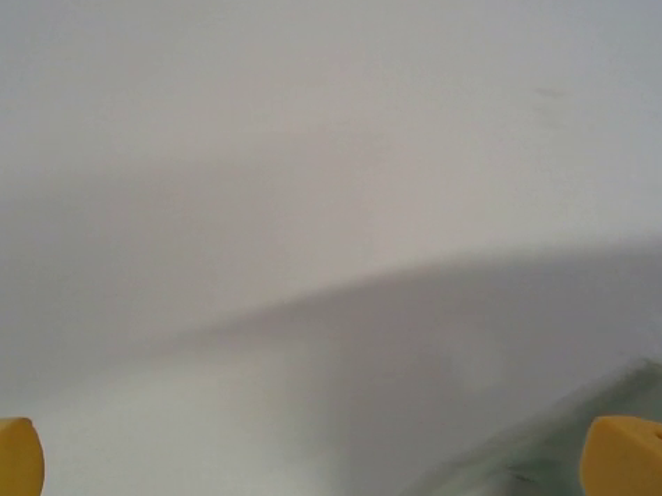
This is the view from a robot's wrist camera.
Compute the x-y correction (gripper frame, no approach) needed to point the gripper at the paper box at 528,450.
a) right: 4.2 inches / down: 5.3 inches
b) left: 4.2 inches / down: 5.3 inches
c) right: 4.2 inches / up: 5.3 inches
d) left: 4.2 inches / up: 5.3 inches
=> a
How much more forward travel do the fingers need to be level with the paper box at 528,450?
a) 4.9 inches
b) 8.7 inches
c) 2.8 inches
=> a
